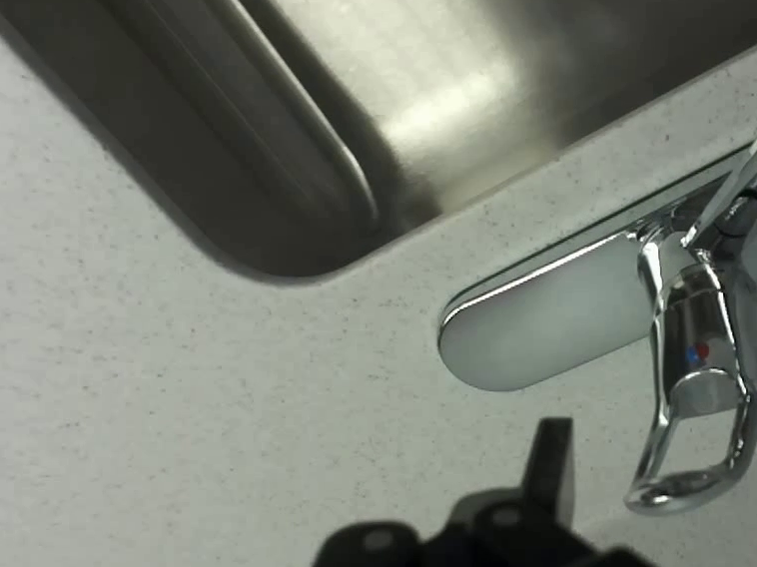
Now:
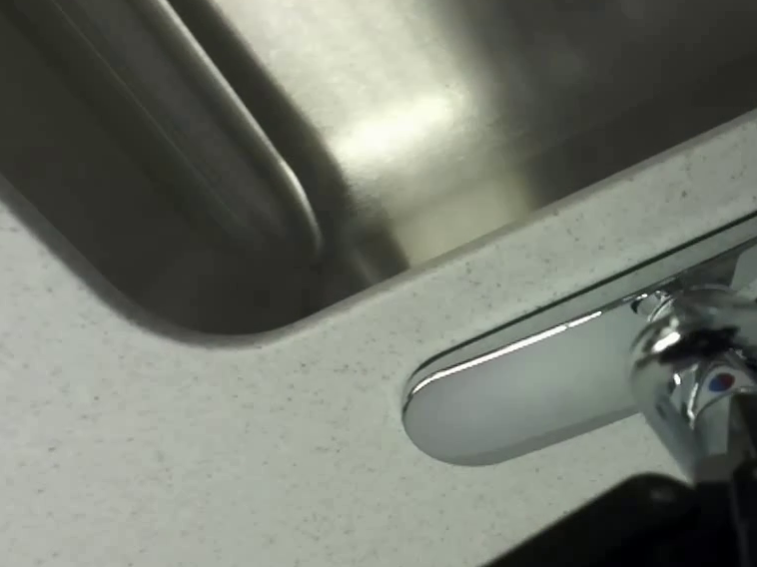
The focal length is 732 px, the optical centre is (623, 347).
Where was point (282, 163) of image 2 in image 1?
[344, 148]
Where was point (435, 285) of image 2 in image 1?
[459, 227]
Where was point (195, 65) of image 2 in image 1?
[271, 65]
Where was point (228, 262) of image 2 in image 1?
[299, 230]
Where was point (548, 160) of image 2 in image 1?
[570, 132]
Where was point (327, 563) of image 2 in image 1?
[383, 485]
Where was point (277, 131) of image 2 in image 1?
[338, 119]
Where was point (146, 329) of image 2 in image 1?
[230, 270]
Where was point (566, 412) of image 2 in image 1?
[578, 339]
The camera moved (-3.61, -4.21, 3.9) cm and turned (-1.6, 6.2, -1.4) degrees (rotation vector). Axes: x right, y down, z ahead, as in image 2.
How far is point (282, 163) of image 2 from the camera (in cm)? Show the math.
Match in image 1: (344, 148)
Lens distortion: small
Without the rotation = (344, 148) rotated by (1.6, -6.2, 1.4) degrees = (252, 107)
Shift in y = 107 - 163 = -56 px
Pixels from centre = 107 - 347 = -240 px
Depth = (focal length * move down - pixels from centre * move ahead) / shift = (732 * (-4.21) - (-240) * 3.9) / (-56) = (-3081.72 - (-936)) / (-56) = -2145.72 / (-56) = 38.3 cm
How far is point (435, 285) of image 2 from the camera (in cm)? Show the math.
Match in image 1: (459, 227)
Lens distortion: small
Without the rotation = (459, 227) rotated by (1.6, -6.2, 1.4) degrees = (376, 197)
Shift in y = 197 - 285 = -88 px
Pixels from centre = 197 - 347 = -150 px
Depth = (focal length * move down - pixels from centre * move ahead) / shift = (732 * (-4.21) - (-150) * 3.9) / (-88) = (-3081.72 - (-585)) / (-88) = -2496.72 / (-88) = 28.4 cm
